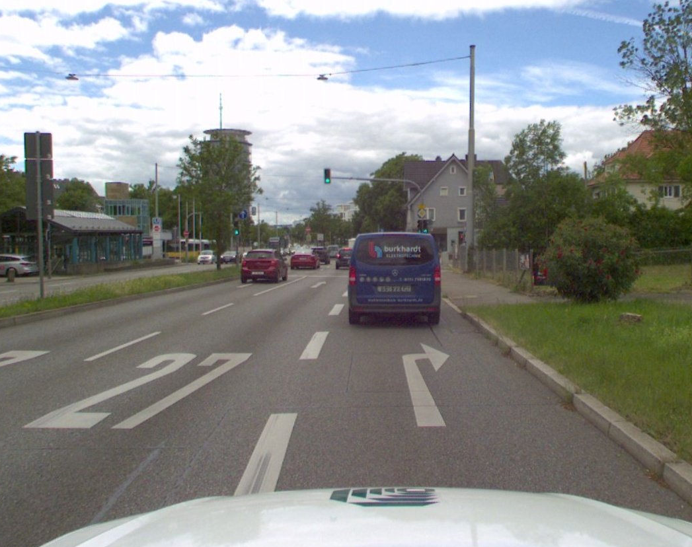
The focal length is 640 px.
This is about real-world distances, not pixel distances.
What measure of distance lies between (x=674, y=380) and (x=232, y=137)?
31057 mm

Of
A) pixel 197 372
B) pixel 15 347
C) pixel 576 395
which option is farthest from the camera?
pixel 15 347

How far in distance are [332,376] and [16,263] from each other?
39334 millimetres

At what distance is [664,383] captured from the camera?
6.09 metres

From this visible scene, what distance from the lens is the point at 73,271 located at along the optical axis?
4285 centimetres

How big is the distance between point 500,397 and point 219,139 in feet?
96.4

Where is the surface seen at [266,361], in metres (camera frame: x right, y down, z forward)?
(-1.08, 1.18, 8.89)

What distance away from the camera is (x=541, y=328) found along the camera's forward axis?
31.4 feet

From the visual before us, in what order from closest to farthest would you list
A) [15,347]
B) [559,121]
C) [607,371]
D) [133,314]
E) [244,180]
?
[607,371] → [15,347] → [133,314] → [559,121] → [244,180]

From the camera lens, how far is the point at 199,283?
84.6ft

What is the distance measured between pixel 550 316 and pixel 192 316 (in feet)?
25.6

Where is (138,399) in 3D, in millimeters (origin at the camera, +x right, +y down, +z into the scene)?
(-2087, 1248, 6626)

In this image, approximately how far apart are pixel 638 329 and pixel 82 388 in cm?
743

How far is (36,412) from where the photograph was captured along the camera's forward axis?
20.4 feet

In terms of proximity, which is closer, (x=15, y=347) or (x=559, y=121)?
(x=15, y=347)

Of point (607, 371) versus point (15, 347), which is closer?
point (607, 371)

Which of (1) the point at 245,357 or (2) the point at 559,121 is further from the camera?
(2) the point at 559,121

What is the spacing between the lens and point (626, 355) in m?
7.53

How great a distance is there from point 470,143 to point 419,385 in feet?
87.7

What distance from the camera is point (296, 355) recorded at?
931cm

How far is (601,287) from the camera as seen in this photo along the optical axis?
503 inches

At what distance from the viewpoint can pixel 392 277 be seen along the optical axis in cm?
1203

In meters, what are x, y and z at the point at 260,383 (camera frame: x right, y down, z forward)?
(-1.00, 1.26, 7.62)
